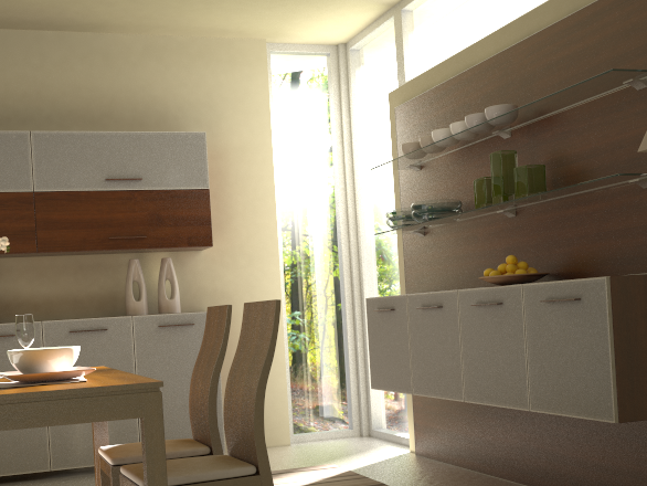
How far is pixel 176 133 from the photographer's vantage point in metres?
6.68

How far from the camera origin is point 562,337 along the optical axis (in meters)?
4.07

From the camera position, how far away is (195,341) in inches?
260

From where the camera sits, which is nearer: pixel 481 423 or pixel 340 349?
pixel 481 423

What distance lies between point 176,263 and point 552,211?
310 centimetres

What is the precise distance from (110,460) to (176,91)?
3950 mm

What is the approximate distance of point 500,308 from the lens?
4541 mm

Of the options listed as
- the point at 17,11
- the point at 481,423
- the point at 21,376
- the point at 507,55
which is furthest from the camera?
the point at 17,11

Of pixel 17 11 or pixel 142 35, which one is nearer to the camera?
pixel 17 11

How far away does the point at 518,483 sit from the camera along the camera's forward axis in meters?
5.09

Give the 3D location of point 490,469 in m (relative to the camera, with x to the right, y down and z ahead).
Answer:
(0.93, 1.26, 5.36)

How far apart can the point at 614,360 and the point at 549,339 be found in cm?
43

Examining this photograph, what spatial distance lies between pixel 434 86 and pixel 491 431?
2.09 meters

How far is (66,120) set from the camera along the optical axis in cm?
678

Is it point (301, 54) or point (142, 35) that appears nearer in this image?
point (142, 35)

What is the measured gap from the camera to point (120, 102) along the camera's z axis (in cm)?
692

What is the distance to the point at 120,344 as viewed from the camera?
21.1 feet

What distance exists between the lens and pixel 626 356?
3.79 metres

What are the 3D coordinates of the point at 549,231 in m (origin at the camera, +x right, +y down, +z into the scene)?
(1.09, -0.05, 4.77)

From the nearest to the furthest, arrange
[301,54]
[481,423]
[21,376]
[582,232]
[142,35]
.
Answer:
[21,376] < [582,232] < [481,423] < [142,35] < [301,54]

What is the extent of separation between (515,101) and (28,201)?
317cm

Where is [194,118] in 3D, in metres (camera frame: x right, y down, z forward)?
(-0.92, -0.89, 7.08)

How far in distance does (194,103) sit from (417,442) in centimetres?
288
